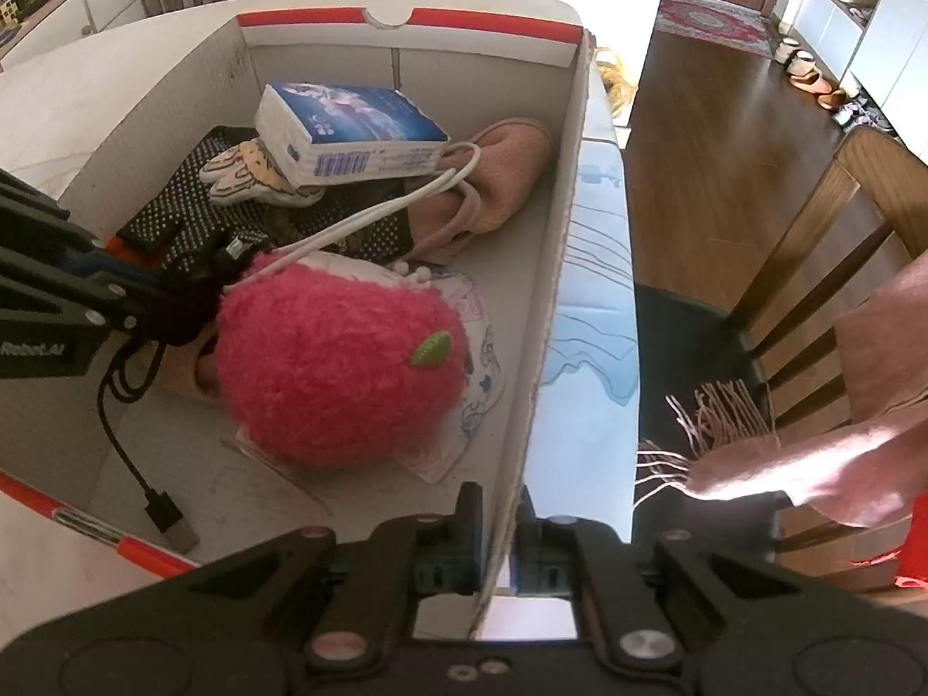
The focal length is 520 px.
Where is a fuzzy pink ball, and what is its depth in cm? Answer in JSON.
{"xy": [317, 377], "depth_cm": 15.2}
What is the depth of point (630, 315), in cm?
27.6
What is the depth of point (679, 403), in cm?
59.5
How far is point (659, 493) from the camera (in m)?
0.553
